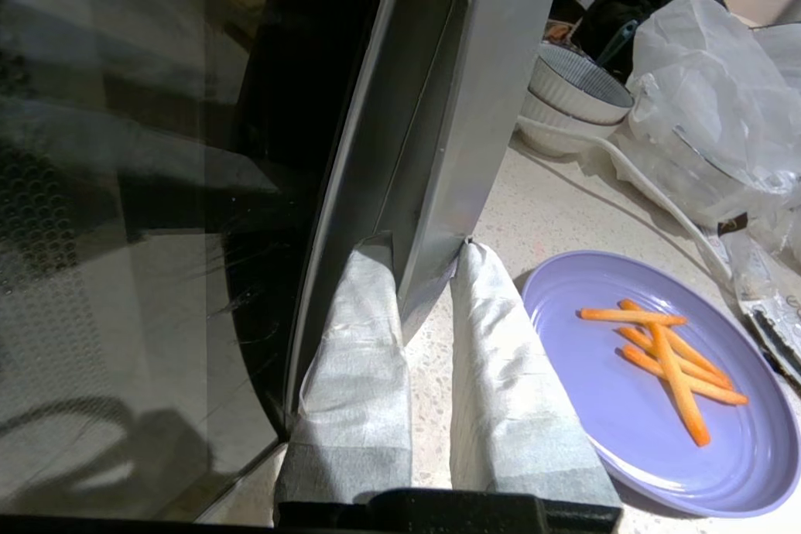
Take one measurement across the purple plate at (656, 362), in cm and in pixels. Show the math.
Physical size ~ 19.3 cm
Edges: (596, 251), (741, 517)
Apparent size = sqrt((741 - 596)**2 + (517 - 251)**2) = 303 px
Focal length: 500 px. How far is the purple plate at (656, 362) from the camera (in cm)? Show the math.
Depth = focal length * physical size / apparent size = 500 * 19.3 / 303 = 31.8 cm
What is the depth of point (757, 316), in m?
0.414
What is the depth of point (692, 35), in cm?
43.1
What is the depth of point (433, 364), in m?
0.301
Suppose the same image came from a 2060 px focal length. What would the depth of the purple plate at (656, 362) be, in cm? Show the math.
Depth = focal length * physical size / apparent size = 2060 * 19.3 / 303 = 131.2 cm
